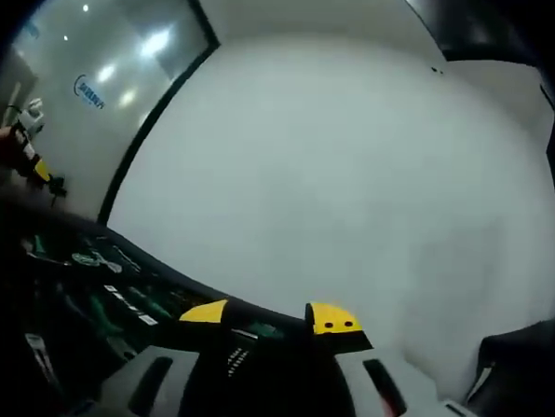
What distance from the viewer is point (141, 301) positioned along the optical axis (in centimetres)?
19.9

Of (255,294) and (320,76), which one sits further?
(320,76)

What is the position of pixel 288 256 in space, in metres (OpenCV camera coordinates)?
(0.034, 0.147, 0.597)

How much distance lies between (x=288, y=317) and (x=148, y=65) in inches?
56.55

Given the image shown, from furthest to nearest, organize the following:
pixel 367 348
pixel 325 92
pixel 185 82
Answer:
pixel 185 82, pixel 325 92, pixel 367 348

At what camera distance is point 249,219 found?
655 mm

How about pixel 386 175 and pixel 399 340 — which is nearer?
pixel 399 340

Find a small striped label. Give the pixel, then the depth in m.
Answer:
[238,358], 0.165 m

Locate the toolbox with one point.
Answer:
(87, 279)

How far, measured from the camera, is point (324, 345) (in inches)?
2.50

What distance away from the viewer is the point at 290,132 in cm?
73.9

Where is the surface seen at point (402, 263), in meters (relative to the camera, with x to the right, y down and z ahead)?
(0.403, 0.173, 0.521)

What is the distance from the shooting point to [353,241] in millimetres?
576

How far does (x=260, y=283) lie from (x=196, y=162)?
549 millimetres

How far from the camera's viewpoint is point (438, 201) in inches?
21.51

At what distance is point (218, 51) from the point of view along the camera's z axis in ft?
3.706

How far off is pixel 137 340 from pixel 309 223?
0.557m

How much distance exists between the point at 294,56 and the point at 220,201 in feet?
3.185

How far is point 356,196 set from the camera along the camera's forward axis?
616 mm
